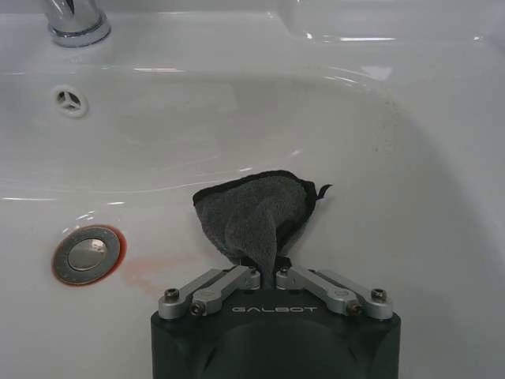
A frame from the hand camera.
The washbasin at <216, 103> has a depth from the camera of 25 centimeters.
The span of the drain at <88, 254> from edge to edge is 6 centimeters.
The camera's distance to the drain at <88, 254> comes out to 28 centimeters.
